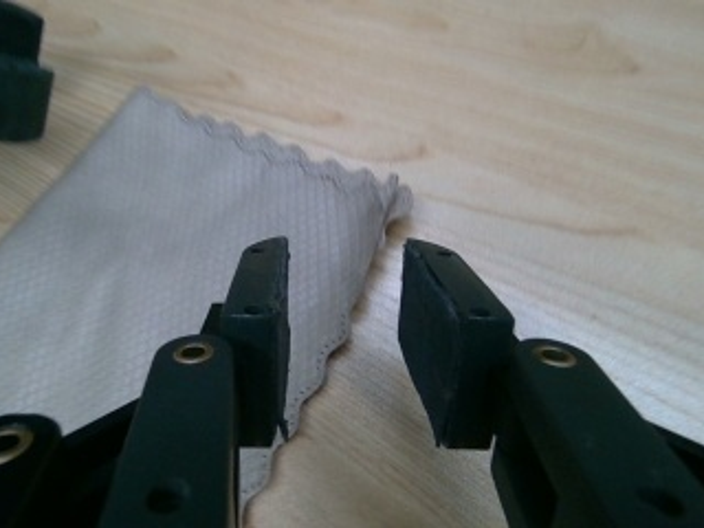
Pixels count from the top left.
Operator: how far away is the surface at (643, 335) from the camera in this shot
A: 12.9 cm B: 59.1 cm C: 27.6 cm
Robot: A: 12.9 cm
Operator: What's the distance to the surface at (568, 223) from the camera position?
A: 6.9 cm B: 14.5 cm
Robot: B: 14.5 cm
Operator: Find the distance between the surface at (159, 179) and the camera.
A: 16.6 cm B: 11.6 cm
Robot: A: 16.6 cm
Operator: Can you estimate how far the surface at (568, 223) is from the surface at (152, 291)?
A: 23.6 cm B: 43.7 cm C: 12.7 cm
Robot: C: 12.7 cm
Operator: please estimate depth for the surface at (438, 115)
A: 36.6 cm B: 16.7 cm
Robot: B: 16.7 cm
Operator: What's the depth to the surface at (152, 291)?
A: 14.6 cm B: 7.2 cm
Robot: A: 14.6 cm
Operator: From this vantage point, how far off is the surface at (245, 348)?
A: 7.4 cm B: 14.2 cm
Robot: A: 7.4 cm
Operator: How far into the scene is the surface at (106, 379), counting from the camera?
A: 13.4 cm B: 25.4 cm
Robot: A: 13.4 cm
